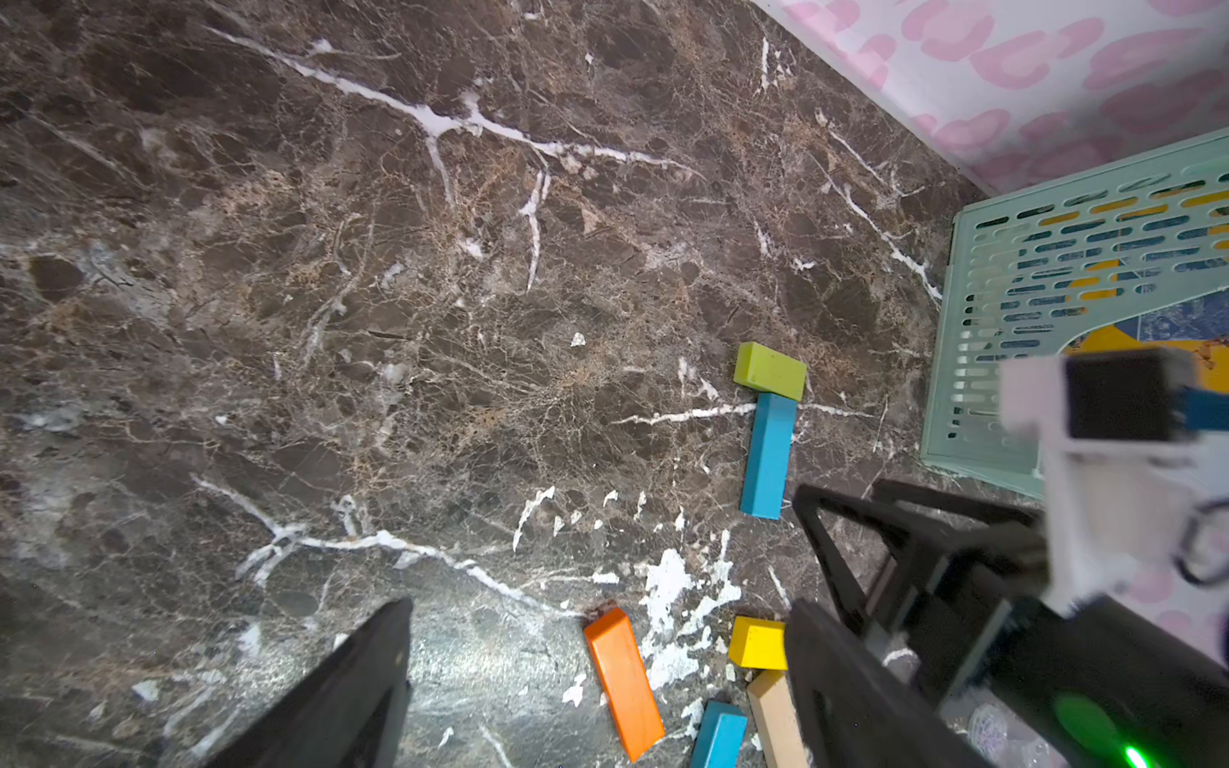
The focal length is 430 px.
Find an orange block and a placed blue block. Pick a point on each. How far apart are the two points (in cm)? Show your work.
Orange block: at (612, 641), depth ≈ 28.3 cm
Placed blue block: at (778, 409), depth ≈ 33.9 cm
Difference across the image ≈ 19.3 cm
Depth difference = 33.9 - 28.3 = 5.6 cm
Straight-line distance = sqrt(difference across the image^2 + depth difference^2) = sqrt(19.3^2 + 5.6^2) = 20.1 cm
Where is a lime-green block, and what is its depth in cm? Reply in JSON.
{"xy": [765, 372], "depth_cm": 33.2}
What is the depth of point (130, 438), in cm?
19.3
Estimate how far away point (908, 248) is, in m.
0.434
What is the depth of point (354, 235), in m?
0.229
